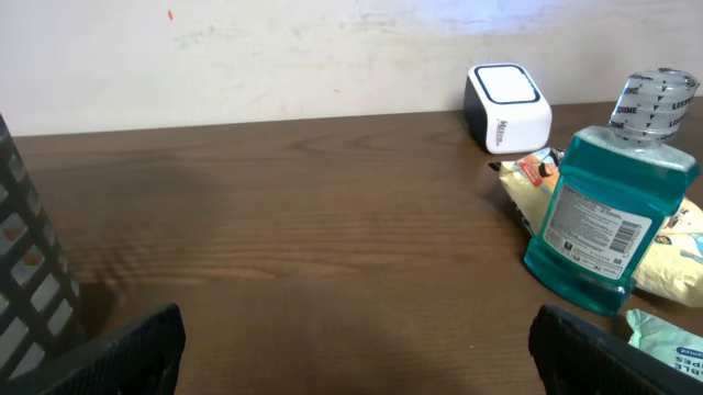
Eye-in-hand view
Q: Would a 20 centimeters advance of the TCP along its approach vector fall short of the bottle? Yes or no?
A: No
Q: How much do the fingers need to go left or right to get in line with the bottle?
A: 17.2 centimeters right
